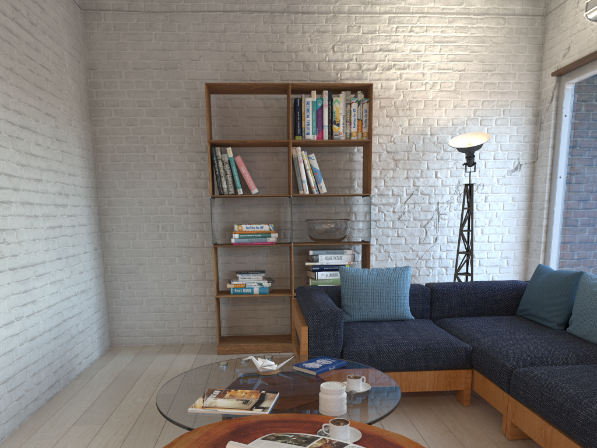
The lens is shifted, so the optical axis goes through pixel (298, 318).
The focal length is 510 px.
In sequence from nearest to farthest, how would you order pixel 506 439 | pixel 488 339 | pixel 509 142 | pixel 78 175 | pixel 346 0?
pixel 506 439 → pixel 488 339 → pixel 78 175 → pixel 346 0 → pixel 509 142

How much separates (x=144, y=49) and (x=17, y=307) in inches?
101

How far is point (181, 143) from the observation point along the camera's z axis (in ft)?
14.4

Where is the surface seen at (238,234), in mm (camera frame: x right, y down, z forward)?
(-497, -698, 4223)

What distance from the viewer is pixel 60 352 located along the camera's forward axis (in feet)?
11.6

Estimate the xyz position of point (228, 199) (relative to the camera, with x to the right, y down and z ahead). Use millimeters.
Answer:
(-624, -1062, 4515)

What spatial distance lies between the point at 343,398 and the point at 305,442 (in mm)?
477

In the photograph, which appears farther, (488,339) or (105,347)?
(105,347)

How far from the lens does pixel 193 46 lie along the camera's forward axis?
4.25 meters

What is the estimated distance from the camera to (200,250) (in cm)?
459

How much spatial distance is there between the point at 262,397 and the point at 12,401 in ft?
5.32

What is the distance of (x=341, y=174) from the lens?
4.54 m

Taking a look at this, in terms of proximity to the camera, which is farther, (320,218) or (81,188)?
(320,218)

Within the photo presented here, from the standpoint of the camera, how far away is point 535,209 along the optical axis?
4639 millimetres

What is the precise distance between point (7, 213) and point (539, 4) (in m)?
4.53

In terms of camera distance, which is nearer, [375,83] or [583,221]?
[583,221]

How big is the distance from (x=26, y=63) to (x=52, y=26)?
0.63 meters

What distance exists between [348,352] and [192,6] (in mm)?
3234

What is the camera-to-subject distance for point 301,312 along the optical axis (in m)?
3.36

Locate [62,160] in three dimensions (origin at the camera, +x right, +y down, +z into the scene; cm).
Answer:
(-170, -114, 366)

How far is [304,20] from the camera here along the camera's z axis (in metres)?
4.27

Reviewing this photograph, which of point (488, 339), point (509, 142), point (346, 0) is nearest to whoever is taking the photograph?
point (488, 339)

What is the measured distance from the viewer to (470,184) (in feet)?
14.0
